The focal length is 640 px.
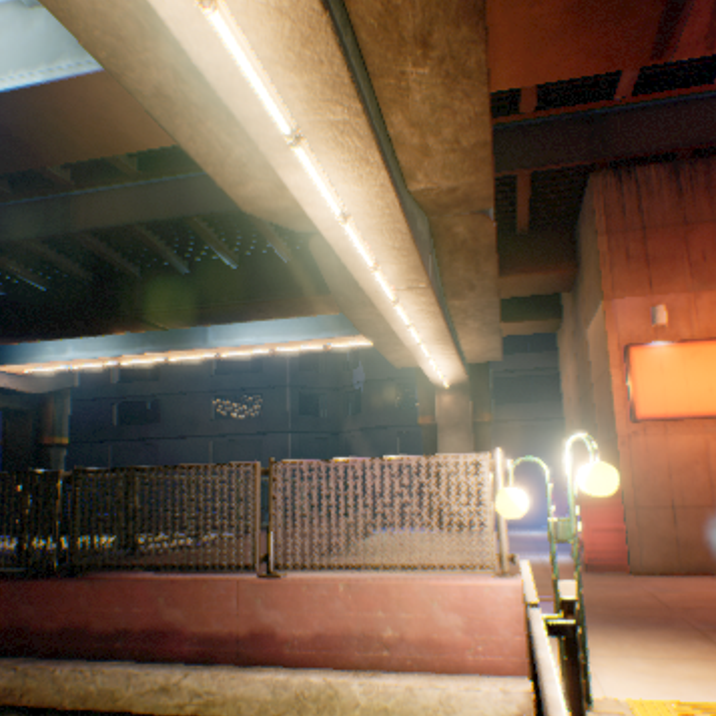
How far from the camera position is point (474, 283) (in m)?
16.8

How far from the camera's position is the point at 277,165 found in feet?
28.7

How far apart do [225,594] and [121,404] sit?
4126 centimetres

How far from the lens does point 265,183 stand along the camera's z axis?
1056cm

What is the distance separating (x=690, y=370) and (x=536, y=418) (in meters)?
24.9

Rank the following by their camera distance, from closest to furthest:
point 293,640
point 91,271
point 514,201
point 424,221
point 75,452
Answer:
point 293,640, point 424,221, point 514,201, point 91,271, point 75,452

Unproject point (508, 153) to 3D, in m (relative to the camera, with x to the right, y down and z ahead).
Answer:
(3.56, -4.86, 15.54)

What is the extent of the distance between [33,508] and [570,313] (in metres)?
16.9

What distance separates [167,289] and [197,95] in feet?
44.0

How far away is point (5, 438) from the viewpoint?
33.0 metres

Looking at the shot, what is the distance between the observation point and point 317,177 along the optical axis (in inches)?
350

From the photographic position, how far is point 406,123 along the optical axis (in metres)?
8.99

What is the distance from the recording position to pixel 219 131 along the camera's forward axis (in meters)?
9.00

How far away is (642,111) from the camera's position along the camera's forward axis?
1501cm

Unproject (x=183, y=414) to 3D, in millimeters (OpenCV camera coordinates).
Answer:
(-11845, 3831, 43006)

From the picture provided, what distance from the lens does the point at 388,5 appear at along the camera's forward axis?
22.3 ft

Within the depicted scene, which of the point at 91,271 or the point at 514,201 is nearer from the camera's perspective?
the point at 514,201

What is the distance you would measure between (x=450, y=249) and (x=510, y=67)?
21.3 feet

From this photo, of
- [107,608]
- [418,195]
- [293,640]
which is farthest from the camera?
[418,195]

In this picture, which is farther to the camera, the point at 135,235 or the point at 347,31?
the point at 135,235

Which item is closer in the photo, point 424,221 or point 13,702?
point 13,702

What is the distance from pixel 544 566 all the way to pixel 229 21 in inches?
503

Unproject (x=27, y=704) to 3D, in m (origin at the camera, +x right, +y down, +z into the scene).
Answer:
(-3.65, 3.82, 6.87)
